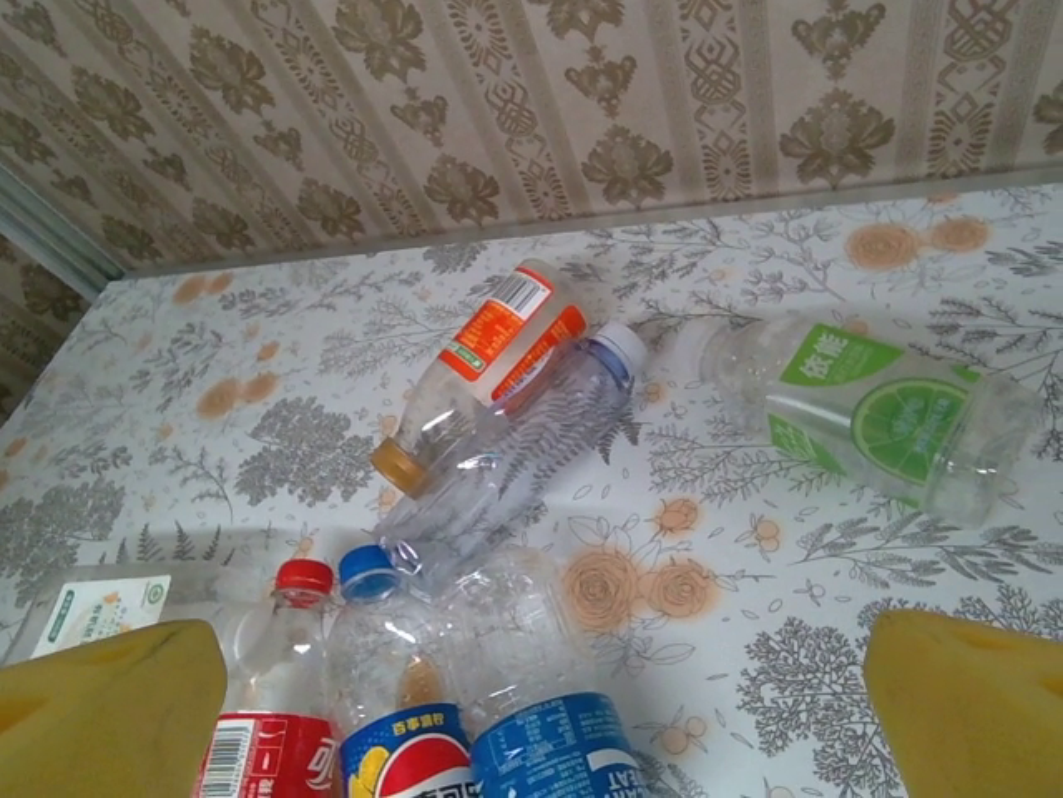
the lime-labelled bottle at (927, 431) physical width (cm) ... 6.3
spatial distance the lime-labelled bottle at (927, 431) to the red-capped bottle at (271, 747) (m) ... 0.313
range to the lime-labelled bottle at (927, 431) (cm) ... 26.4
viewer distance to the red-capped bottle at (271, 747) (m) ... 0.285
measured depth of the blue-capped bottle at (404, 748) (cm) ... 26.2
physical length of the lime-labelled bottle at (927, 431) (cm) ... 18.2
